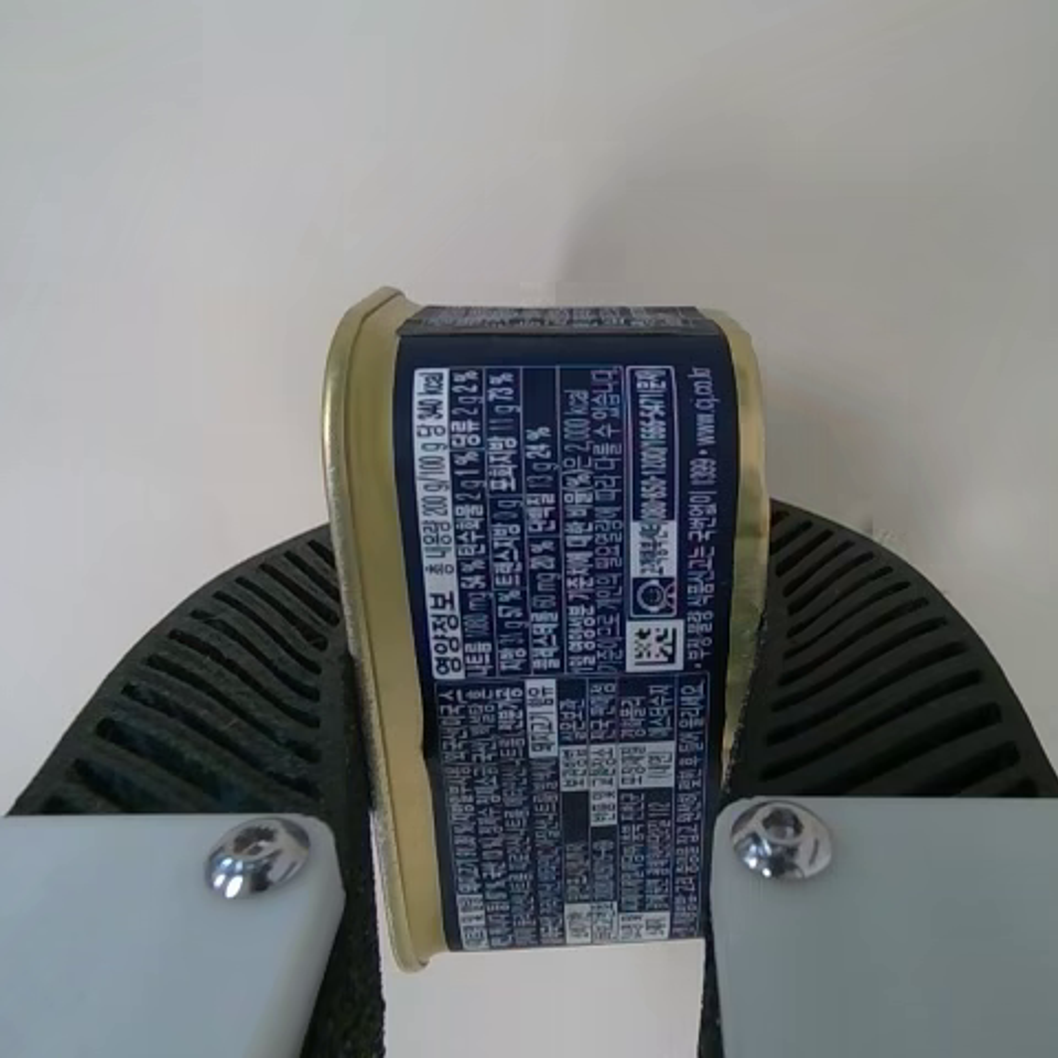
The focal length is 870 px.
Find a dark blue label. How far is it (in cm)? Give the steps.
Location: (565, 461)
Edge pixels: (415, 635), (725, 623)
Size in pixels = √((725 - 415)² + (635 - 623)²) = 310 px
Physical size ≈ 3.4 cm
Depth = focal length · physical size / size in pixels = 870 · 3.4 / 310 = 9.5 cm
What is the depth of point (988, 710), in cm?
8.3
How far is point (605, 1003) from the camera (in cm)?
22.2
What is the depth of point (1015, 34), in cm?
16.0
